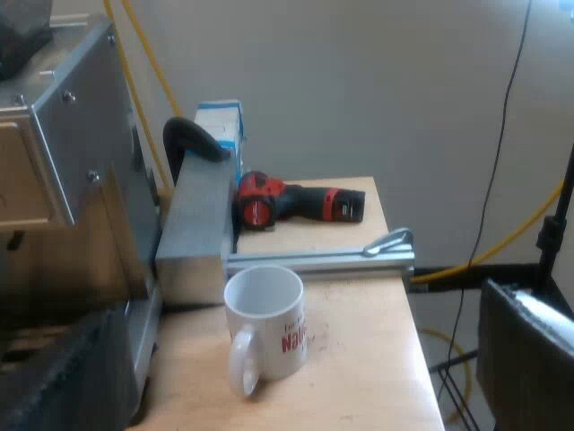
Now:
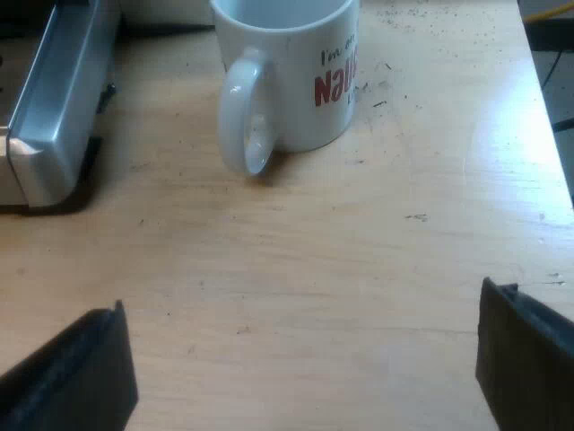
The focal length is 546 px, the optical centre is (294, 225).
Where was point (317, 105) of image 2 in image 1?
[284, 352]
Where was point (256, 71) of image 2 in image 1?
[249, 337]
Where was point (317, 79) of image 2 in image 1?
[283, 338]
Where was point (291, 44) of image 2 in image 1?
[268, 321]
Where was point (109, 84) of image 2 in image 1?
[155, 343]
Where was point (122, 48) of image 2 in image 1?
[161, 319]
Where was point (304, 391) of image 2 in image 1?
out of view
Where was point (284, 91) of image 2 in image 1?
[265, 345]
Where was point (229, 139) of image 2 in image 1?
[234, 374]
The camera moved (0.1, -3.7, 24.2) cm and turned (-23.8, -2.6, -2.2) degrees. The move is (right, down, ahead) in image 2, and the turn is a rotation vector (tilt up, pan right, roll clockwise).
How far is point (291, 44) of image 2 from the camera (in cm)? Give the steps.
Match in image 1: (268, 321)
Lens distortion: small
Without the rotation = (268, 321) rotated by (23.8, 2.6, 2.2) degrees = (294, 90)
Shift in y = 90 - 44 = 46 px
Pixels from centre = 90 - 225 = -135 px
Depth = (focal length * move down - pixels from centre * move ahead) / shift = (546 * (-3.7) - (-135) * 24.2) / 46 = (-2020.2 - (-3267)) / 46 = 1246.8 / 46 = 27.1 cm
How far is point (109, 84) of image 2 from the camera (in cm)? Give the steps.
Match in image 1: (155, 343)
Lens distortion: small
Without the rotation = (155, 343) rotated by (23.8, 2.6, 2.2) degrees = (181, 108)
Shift in x = 181 - 109 = 72 px
Pixels from centre = 181 - 294 = -113 px
Depth = (focal length * move right - pixels from centre * move ahead) / shift = (546 * 0.1 - (-113) * 24.2) / 72 = (54.6 - (-2734.6)) / 72 = 2789.2 / 72 = 38.7 cm
